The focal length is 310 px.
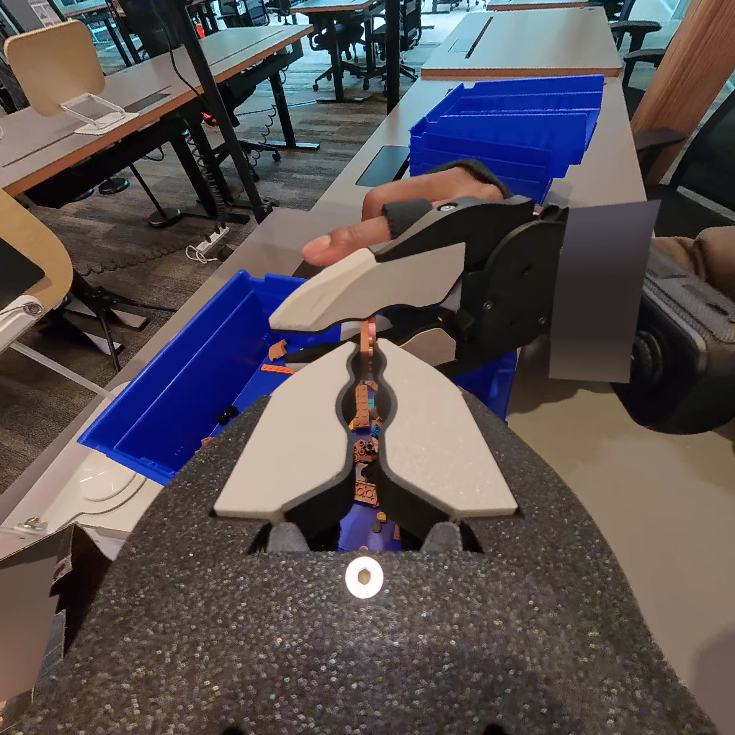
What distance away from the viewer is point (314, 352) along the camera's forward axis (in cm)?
15.3

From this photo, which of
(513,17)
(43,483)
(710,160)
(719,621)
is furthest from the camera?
(513,17)

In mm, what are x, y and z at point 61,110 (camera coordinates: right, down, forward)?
(-1224, -1030, 1233)

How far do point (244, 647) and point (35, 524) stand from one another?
1.380ft

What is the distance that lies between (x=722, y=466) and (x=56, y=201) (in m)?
1.93

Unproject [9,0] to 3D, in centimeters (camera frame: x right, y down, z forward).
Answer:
(-162.4, -166.7, 140.0)

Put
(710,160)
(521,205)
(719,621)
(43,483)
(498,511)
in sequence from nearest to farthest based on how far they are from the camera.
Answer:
(498,511) < (521,205) < (719,621) < (43,483) < (710,160)

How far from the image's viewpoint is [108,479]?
1.099 ft

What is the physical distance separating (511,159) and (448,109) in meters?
0.23

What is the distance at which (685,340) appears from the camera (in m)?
0.10

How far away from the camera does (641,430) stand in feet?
1.09

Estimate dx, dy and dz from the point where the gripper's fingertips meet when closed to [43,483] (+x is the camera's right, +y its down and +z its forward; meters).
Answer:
(-0.361, 0.139, 0.200)

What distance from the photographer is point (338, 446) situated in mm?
78

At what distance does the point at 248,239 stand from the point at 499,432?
64.0 centimetres

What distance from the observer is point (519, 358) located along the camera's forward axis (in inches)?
15.55

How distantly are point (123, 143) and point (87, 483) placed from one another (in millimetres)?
1715

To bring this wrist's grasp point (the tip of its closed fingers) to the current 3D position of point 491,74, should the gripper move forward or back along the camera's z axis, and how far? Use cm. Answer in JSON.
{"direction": "forward", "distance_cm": 109.8}

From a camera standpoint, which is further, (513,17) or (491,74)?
(513,17)

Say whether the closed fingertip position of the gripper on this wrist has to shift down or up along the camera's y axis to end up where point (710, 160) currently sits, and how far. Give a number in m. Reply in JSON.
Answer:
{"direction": "up", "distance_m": 0.732}

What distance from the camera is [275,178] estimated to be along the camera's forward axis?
254.6 cm

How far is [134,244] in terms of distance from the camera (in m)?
2.16

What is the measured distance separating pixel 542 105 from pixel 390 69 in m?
0.76

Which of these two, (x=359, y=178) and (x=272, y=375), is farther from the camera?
(x=359, y=178)

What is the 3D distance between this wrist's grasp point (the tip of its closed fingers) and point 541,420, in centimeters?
29.1

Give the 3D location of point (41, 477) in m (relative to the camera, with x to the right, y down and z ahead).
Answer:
(-0.369, 0.124, 0.349)

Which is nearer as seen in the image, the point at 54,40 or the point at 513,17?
the point at 54,40

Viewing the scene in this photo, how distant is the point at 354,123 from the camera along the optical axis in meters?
3.08
